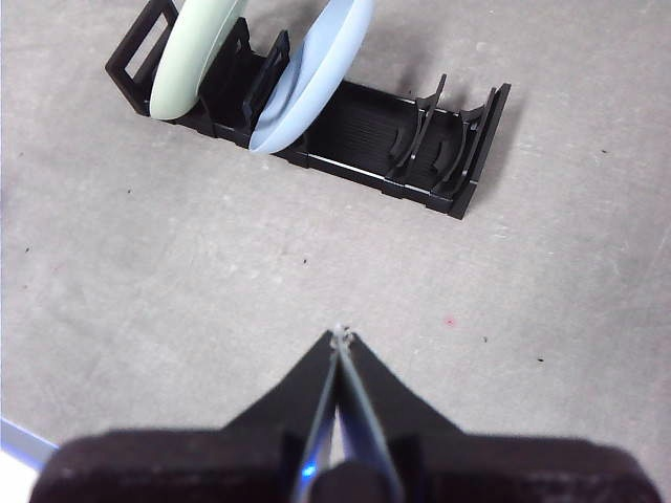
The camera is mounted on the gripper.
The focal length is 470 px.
Which has the lower depth value, the rack @ (419, 140) or pixel (257, 168)? the rack @ (419, 140)
is pixel (211, 232) further away than 600 millimeters from cam
True or false? false
Has pixel (37, 132) got more than 730 millimeters of space between it and the camera? True or false? false
At what distance from the camera does pixel (419, 220) appear (mm)? A rough figure will do. 508 millimeters
